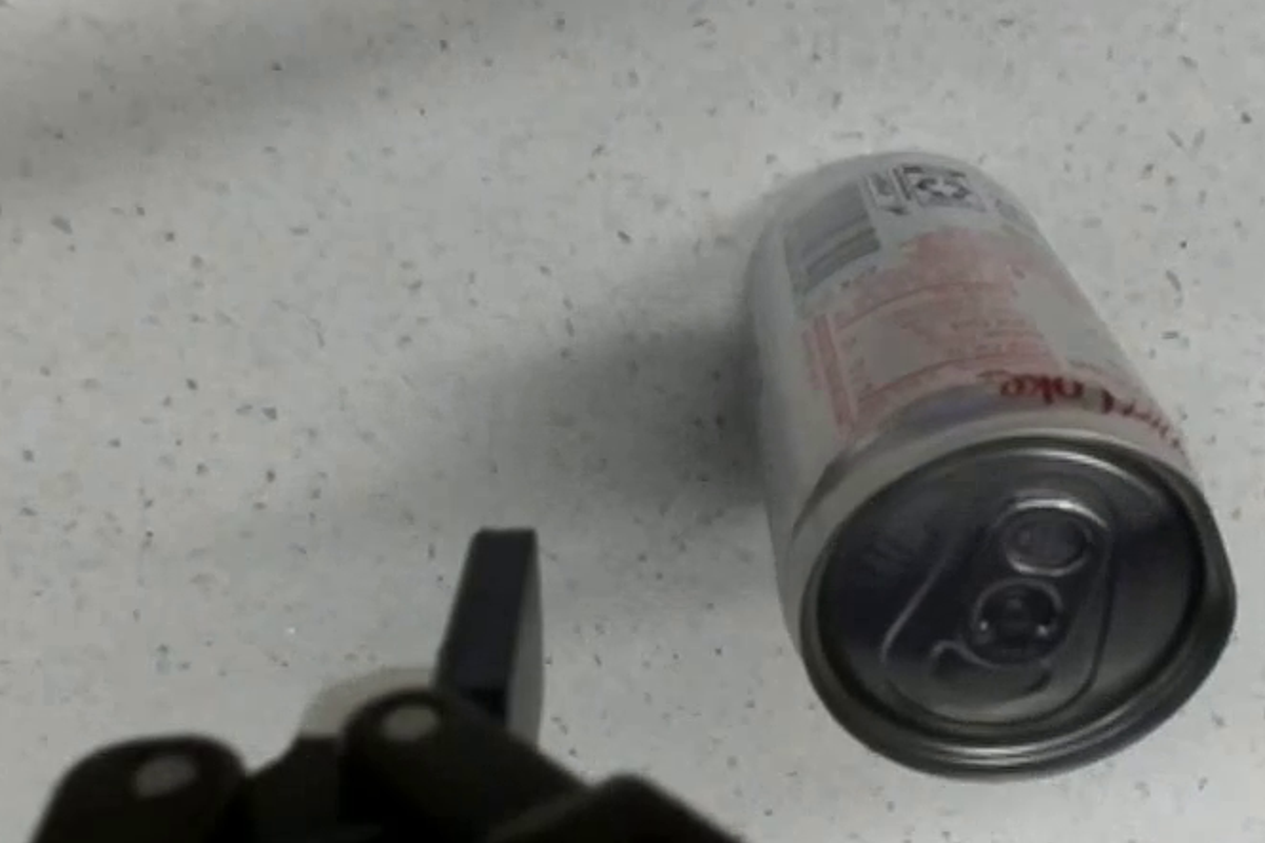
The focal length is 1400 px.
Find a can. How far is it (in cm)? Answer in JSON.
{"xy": [999, 552], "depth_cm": 17.1}
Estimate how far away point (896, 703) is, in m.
0.18
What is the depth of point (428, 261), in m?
0.26
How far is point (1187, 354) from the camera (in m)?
0.27
